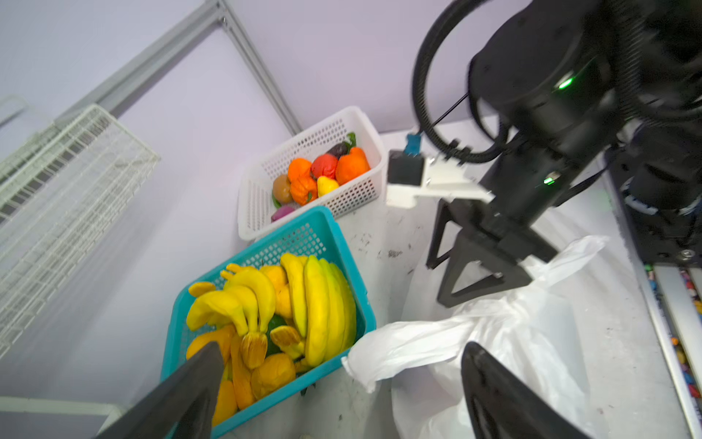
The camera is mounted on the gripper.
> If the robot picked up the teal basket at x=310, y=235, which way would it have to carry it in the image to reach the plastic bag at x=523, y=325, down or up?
down
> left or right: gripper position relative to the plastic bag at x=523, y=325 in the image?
left
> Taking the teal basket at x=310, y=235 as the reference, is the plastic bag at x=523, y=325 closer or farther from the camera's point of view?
closer
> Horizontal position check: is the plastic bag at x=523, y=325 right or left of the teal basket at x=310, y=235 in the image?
right
